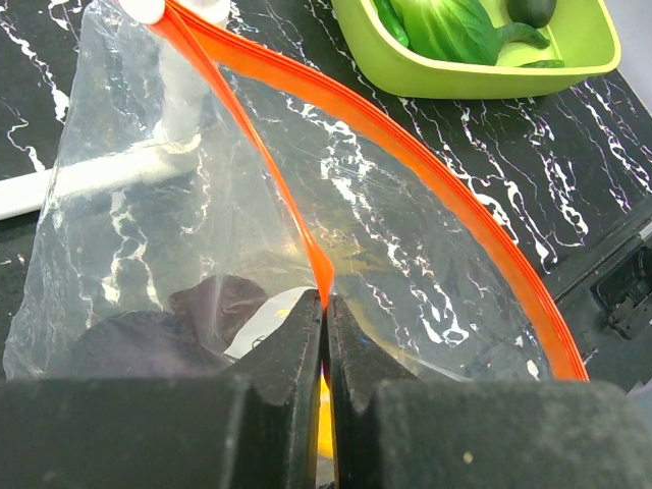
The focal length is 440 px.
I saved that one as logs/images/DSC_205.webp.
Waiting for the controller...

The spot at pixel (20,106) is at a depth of 13.7 inches.
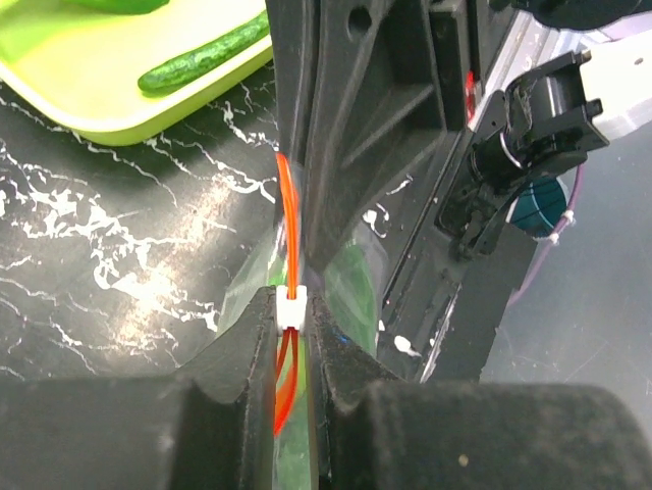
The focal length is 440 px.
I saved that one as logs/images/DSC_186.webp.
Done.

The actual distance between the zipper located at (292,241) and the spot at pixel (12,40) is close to 16.7 inches.
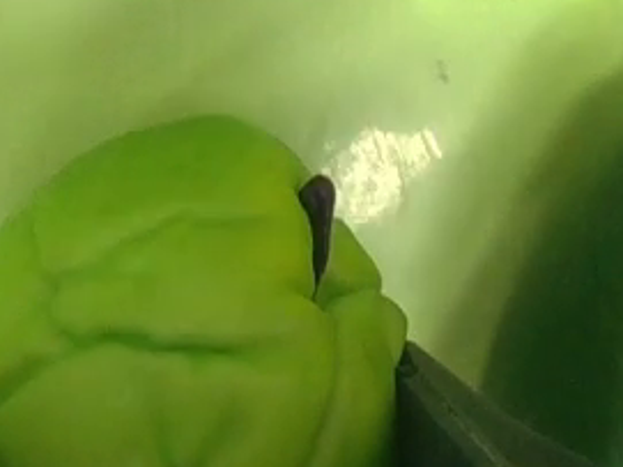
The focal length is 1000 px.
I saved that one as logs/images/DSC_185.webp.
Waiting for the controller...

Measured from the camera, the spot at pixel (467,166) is 6.8 inches away.
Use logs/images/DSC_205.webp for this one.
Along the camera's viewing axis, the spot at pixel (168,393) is 1.3 inches out.
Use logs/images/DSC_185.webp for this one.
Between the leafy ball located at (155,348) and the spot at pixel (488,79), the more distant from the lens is the spot at pixel (488,79).
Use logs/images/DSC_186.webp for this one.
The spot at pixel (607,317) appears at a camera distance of 19.9 inches.
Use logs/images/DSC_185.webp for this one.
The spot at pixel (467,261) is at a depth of 7.0 inches.
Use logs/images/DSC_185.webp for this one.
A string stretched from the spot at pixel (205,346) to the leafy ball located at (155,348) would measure 0.2 inches.
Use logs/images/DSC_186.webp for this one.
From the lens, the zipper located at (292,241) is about 5.8 inches away.
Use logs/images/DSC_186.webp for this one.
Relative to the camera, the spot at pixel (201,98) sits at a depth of 15.6 inches.
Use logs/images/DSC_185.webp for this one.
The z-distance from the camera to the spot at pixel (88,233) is 4.5 inches.
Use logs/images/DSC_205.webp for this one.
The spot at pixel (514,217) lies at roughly 19.1 inches from the camera.
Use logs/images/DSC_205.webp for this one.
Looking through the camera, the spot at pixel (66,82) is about 14.4 inches away.
